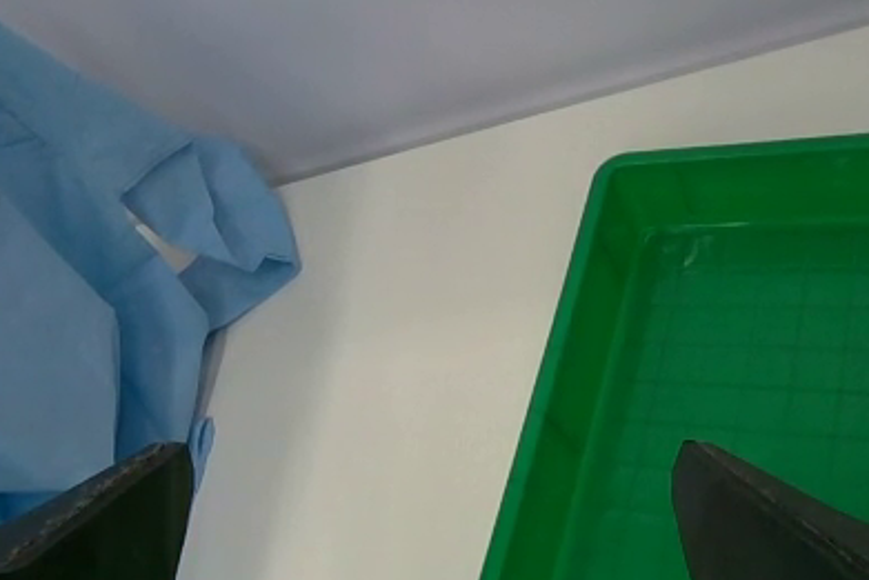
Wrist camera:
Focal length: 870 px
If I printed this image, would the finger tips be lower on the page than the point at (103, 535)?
No
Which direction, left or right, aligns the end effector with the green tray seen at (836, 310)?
Right
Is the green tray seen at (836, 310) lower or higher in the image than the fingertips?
Higher
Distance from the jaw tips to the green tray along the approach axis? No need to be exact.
25 cm
